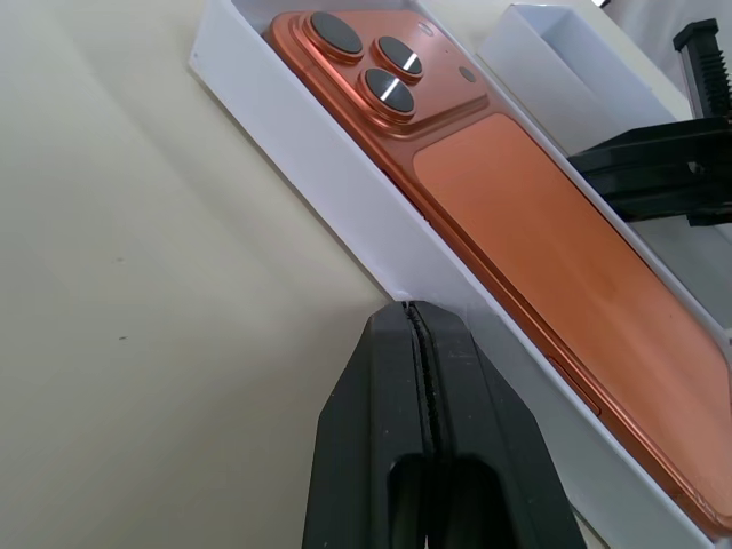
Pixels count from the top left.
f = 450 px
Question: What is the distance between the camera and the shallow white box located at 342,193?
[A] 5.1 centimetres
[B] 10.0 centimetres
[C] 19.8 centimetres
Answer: B

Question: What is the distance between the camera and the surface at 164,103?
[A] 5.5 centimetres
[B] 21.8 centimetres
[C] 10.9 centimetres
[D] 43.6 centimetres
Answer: C

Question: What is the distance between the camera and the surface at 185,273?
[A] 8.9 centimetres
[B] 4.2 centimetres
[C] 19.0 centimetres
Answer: A

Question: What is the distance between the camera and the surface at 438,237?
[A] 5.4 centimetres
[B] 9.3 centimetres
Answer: B

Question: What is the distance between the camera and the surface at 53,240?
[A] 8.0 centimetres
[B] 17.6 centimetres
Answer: A

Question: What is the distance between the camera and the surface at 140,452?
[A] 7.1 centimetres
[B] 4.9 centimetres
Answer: A

